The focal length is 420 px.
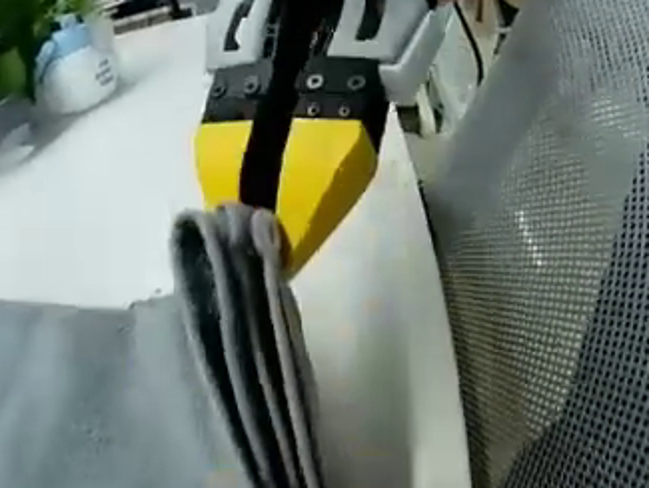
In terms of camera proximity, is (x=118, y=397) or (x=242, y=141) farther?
(x=118, y=397)

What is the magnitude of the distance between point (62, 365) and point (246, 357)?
4.97 inches

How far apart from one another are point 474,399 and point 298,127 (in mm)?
134

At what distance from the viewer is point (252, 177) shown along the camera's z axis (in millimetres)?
124

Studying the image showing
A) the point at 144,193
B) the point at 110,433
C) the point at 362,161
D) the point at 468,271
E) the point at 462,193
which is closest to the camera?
the point at 362,161

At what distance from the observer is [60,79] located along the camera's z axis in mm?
492

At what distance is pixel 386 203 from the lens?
27.6 cm

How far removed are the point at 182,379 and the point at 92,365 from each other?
0.047 metres

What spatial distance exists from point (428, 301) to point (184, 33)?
1.142 meters

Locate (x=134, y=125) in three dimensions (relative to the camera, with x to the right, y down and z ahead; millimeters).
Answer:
(-217, -147, 448)

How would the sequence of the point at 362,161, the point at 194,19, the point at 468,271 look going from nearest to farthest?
the point at 362,161, the point at 468,271, the point at 194,19

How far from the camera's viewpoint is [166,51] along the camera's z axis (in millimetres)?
837

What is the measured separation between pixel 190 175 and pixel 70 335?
18.1 cm

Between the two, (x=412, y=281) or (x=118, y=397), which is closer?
(x=118, y=397)

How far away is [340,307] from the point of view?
205 mm

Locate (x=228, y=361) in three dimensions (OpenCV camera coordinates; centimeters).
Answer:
(-2.2, 2.6, 9.3)

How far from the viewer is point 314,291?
214 millimetres

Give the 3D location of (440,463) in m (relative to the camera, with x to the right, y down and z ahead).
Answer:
(0.045, 0.080, 0.139)

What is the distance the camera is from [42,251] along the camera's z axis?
26.8 centimetres

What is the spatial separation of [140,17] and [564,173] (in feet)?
9.317

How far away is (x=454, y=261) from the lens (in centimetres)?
22.9

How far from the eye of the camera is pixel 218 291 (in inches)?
3.82

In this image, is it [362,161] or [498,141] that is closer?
[362,161]
